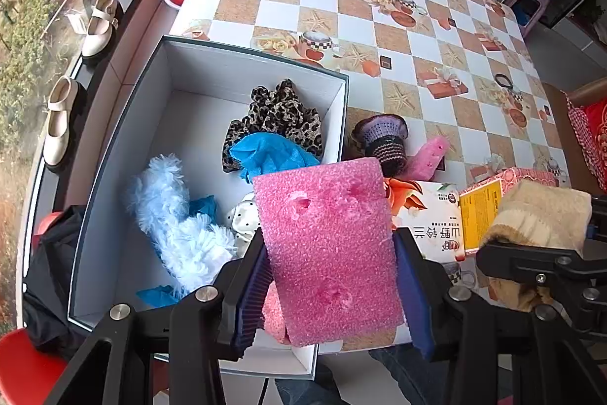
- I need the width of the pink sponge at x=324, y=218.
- About 4.4 centimetres across.
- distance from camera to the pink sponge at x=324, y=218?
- Around 10.4 centimetres.
